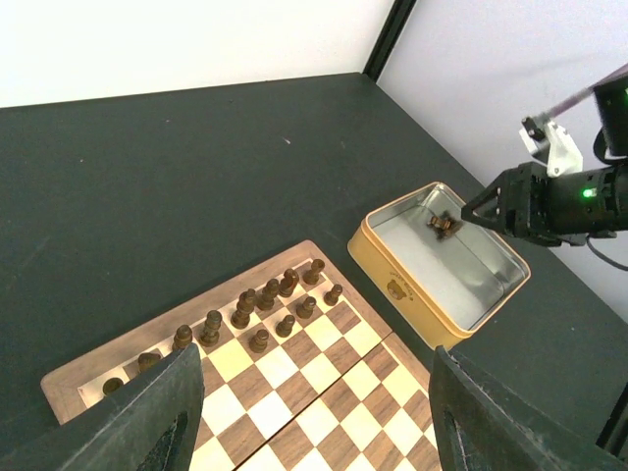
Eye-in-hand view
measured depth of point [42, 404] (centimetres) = 30
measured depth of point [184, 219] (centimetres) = 45
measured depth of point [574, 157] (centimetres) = 37
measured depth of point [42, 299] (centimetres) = 35
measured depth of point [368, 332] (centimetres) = 41
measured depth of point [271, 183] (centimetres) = 53
